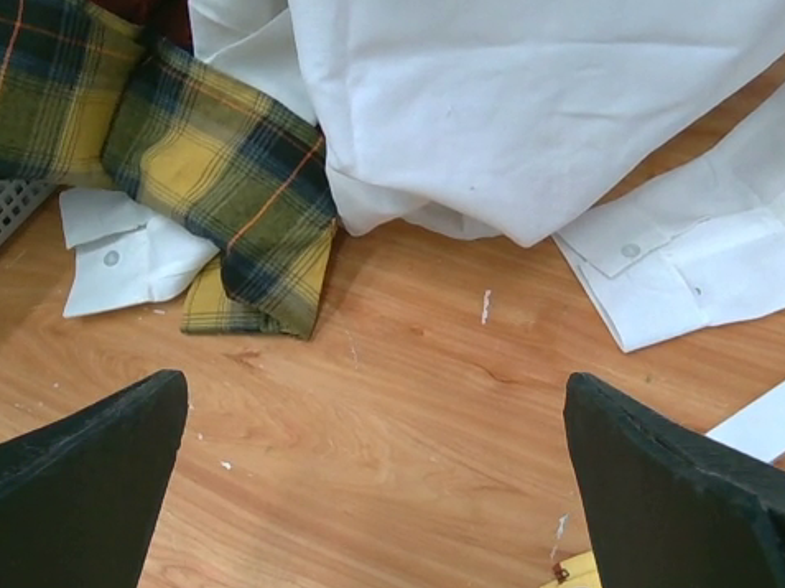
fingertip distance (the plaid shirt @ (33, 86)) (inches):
12.9
